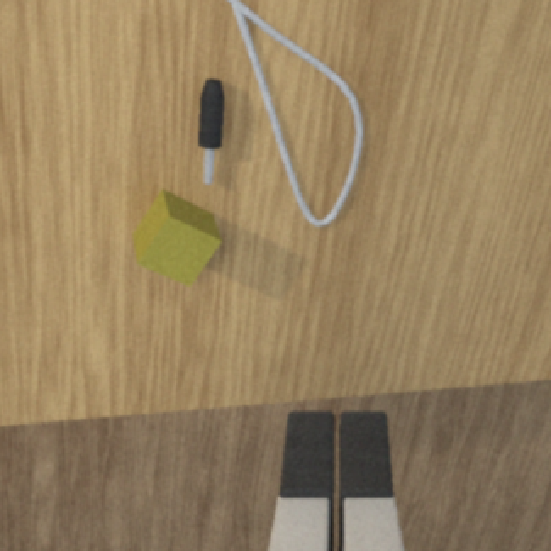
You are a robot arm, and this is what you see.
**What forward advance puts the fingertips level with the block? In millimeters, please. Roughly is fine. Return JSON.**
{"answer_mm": 173}

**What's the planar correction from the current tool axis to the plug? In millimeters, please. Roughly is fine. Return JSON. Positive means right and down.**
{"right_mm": -53, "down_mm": -17}

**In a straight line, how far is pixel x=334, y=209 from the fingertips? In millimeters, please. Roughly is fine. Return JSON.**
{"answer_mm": 222}

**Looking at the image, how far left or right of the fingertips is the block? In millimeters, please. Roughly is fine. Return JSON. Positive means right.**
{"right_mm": -69}

